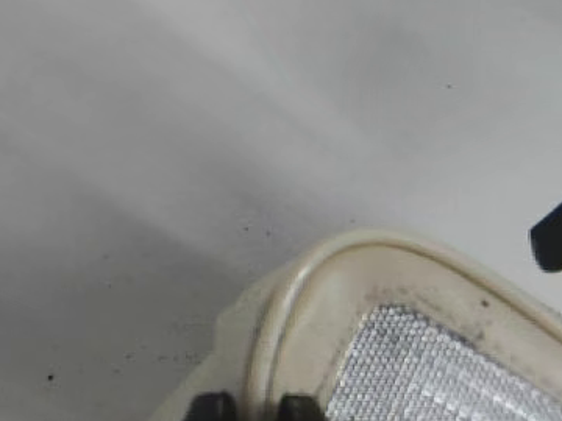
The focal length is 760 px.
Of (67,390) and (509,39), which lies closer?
(67,390)

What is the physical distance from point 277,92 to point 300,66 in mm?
15

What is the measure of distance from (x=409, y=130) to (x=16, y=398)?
172mm

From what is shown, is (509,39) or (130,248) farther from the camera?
(509,39)

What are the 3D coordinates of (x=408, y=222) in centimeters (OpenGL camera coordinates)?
(4.7, -0.4, -28.6)

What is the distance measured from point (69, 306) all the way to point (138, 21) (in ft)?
0.34

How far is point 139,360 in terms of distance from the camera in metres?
0.23

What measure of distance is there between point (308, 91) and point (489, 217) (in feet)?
0.28

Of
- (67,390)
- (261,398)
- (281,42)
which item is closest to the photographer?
(261,398)

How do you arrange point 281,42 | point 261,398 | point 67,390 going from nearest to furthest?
point 261,398, point 67,390, point 281,42

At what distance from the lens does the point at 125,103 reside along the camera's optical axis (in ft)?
0.84

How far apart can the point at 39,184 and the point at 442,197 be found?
148 millimetres

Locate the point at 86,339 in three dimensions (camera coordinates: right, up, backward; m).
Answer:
(-0.059, -0.039, -0.230)

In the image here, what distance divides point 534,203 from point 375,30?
0.09 meters

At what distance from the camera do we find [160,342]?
238 mm

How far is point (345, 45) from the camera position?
298 mm

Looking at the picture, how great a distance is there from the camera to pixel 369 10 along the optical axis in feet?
1.01

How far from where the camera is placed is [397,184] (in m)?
0.29

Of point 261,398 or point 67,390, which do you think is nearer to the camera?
point 261,398

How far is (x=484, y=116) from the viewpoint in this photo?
31.4 cm

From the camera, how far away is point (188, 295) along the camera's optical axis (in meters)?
0.25

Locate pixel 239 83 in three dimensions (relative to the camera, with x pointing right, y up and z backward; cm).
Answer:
(-1.5, 4.5, -27.5)

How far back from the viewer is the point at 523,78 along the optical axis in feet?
1.07
